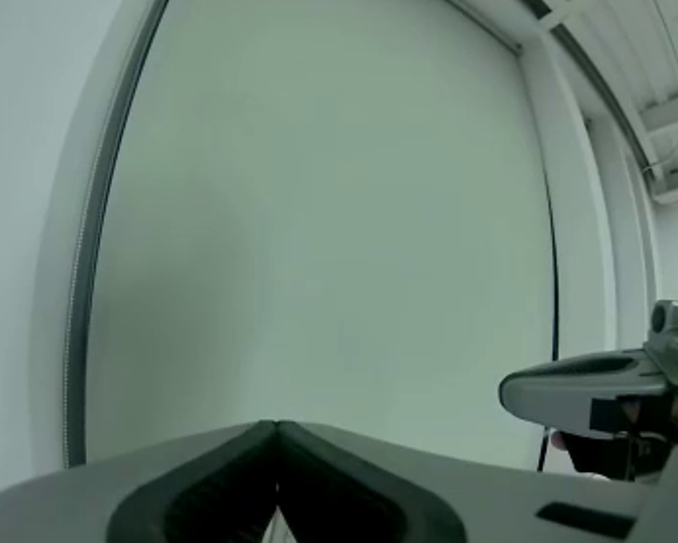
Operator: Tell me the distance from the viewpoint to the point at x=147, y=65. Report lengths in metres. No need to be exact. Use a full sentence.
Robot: From the viewpoint of this photo, the point at x=147, y=65 is 0.42 metres away.
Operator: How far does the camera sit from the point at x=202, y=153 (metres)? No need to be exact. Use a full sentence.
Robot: The camera is separated from the point at x=202, y=153 by 0.46 metres.
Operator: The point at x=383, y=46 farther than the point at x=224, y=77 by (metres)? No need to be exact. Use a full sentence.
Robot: The distance from the camera to the point at x=383, y=46 minus the distance to the point at x=224, y=77 comes out to 0.27 metres.
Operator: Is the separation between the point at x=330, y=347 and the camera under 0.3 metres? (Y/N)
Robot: N
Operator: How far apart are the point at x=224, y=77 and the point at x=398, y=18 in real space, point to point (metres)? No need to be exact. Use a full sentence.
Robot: The distance from the point at x=224, y=77 to the point at x=398, y=18 is 0.74 metres.
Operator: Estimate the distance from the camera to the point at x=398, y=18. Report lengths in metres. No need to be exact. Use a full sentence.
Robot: The point at x=398, y=18 has a depth from the camera of 0.86 metres.
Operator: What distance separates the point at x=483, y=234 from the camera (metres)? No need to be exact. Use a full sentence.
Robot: The distance from the camera to the point at x=483, y=234 is 0.84 metres.
